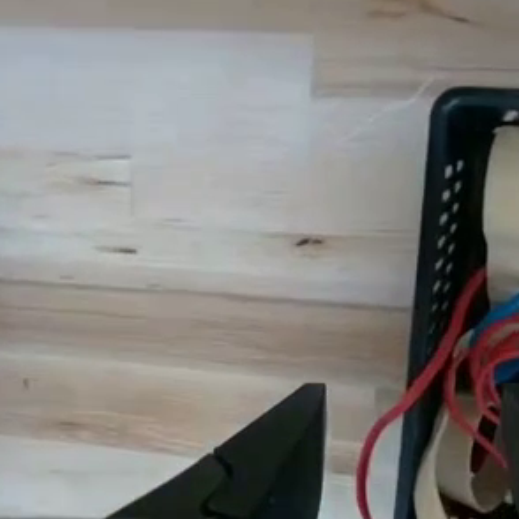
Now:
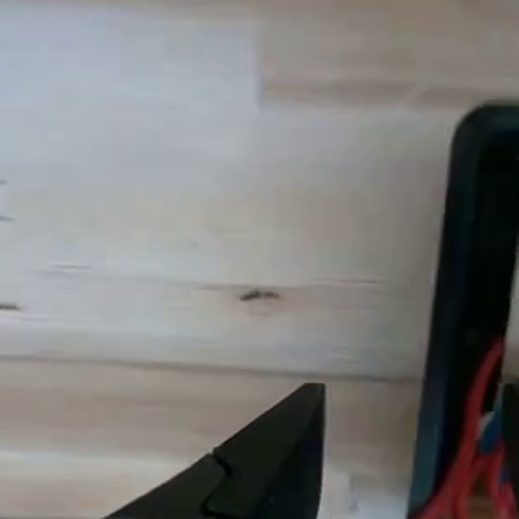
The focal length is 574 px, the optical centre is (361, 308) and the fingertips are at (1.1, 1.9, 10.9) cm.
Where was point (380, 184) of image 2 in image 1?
[398, 156]
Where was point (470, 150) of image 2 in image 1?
[440, 123]
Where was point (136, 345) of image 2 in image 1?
[220, 280]
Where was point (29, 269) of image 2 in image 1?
[145, 222]
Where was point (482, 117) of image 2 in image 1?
[449, 98]
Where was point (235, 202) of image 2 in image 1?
[293, 170]
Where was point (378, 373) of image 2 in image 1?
[397, 304]
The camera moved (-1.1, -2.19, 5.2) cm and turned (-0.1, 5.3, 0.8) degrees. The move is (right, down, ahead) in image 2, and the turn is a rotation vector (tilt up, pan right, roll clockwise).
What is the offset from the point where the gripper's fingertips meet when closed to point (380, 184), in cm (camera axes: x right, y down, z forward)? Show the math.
In image 1: (398, 156)
Lens distortion: small
Without the rotation = (398, 156) rotated by (0.1, -5.3, -0.8) degrees = (343, 155)
Shift in x = 343 - 380 = -37 px
Pixels from centre = 343 - 361 = -18 px
Depth = (focal length × move right - pixels from centre × move ahead) / shift = (574 × (-1.1) - (-18) × 5.2) / (-37) = (-631.4 - (-93.6)) / (-37) = -537.8 / (-37) = 14.5 cm
Right of the camera = (x - centre x) × depth / focal length = (380 - 361) × 14.5 / 574 = 0.5 cm
Down from the camera = (y - centre y) × depth / focal length = (184 - 308) × 14.5 / 574 = -3.1 cm
Offset = (right, down, depth) - fingertips = (0.5, -3.1, 14.5) - (1.1, 1.9, 10.9) = (-0.6, -5.0, 3.6) cm
Would the fingertips close on that exact spot? no
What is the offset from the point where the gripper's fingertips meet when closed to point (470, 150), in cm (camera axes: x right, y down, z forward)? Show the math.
In image 1: (440, 123)
Lens distortion: small
Without the rotation = (440, 123) rotated by (0.1, -5.3, -0.8) degrees = (384, 123)
Shift in x = 384 - 470 = -86 px
Pixels from centre = 384 - 361 = 23 px
Depth = (focal length × move right - pixels from centre × move ahead) / shift = (574 × (-1.1) - 23 × 5.2) / (-86) = (-631.4 - 119.6) / (-86) = -751 / (-86) = 8.7 cm
Right of the camera = (x - centre x) × depth / focal length = (470 - 361) × 8.7 / 574 = 1.7 cm
Down from the camera = (y - centre y) × depth / focal length = (150 - 308) × 8.7 / 574 = -2.4 cm
Offset = (right, down, depth) - fingertips = (1.7, -2.4, 8.7) - (1.1, 1.9, 10.9) = (0.6, -4.3, -2.2) cm
Would the fingertips close on that exact spot? no
